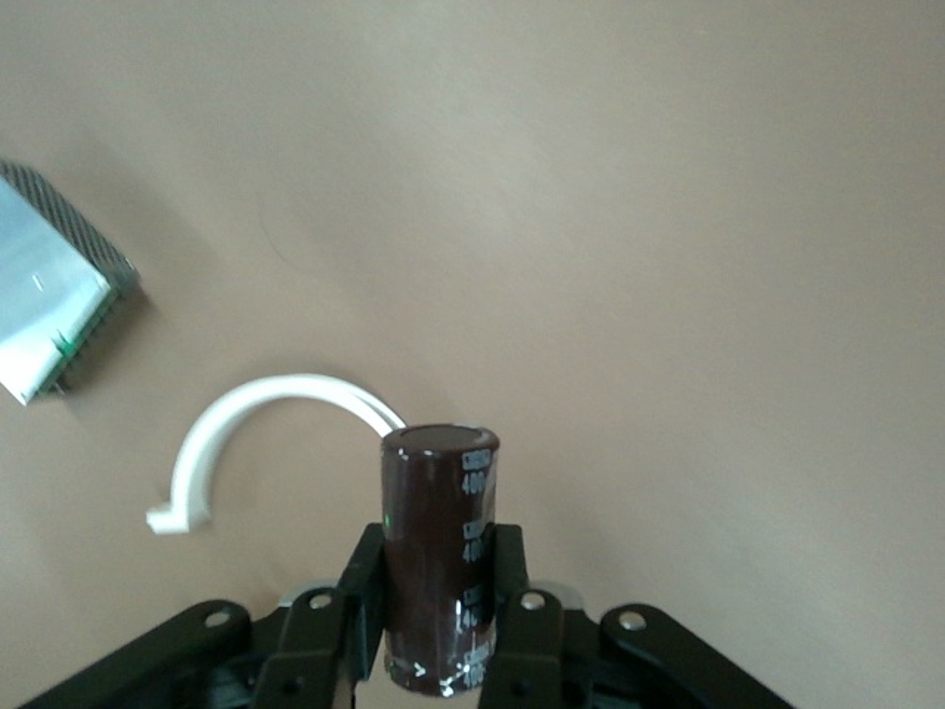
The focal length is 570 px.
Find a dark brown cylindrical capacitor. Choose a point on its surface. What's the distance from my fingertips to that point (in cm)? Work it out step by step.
Where the fingertips would meet: at (441, 577), depth ≈ 16.4 cm
Dark brown cylindrical capacitor: at (437, 468), depth ≈ 13.4 cm
Forward = object depth - fingertip depth = 13.4 - 16.4 = -3.0 cm
Right of the fingertips ≈ 0.1 cm
Down from the fingertips ≈ -3.7 cm
Distance = sqrt(forward^2 + right^2 + down^2) = sqrt((-3.0)^2 + 0.1^2 + (-3.7)^2) = 4.8 cm
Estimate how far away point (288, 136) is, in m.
0.351
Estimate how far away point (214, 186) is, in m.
0.361
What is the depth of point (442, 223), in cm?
34.0
